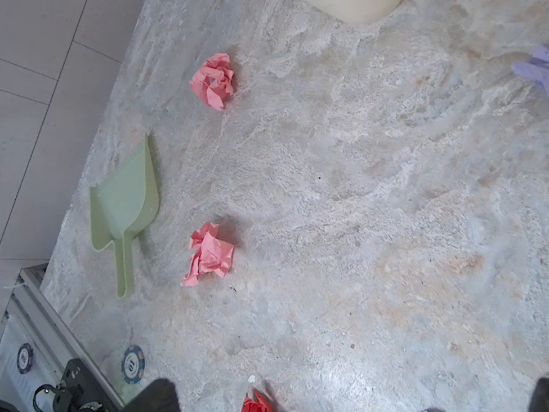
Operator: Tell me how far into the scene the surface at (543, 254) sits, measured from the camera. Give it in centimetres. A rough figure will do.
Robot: Approximately 24 centimetres
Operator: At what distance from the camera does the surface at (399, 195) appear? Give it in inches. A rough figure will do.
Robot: Approximately 12 inches
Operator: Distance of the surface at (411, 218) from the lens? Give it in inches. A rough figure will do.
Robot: Approximately 12 inches
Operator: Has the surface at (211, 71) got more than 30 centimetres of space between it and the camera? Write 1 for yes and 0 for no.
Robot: 1
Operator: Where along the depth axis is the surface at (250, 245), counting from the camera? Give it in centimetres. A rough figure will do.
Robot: Approximately 41 centimetres
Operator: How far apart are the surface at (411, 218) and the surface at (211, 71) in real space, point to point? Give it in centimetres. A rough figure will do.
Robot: Approximately 27 centimetres
